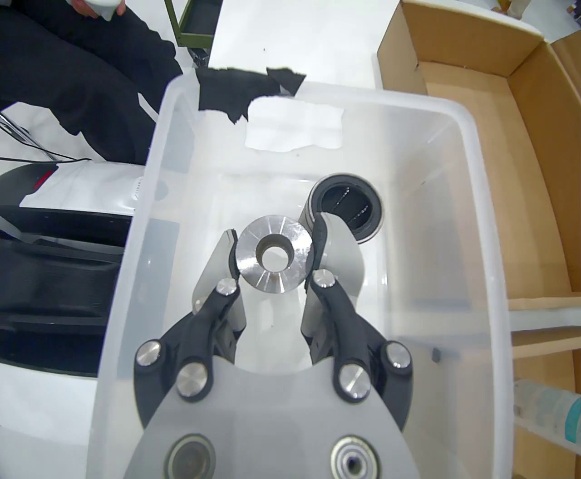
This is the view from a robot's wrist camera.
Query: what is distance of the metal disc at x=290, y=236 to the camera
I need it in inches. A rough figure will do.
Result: 4 inches
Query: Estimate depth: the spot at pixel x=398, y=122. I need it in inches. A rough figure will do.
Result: 6 inches
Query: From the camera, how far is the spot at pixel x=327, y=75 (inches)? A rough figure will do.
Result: 10 inches
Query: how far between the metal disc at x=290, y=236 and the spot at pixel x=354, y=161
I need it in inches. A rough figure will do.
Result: 5 inches
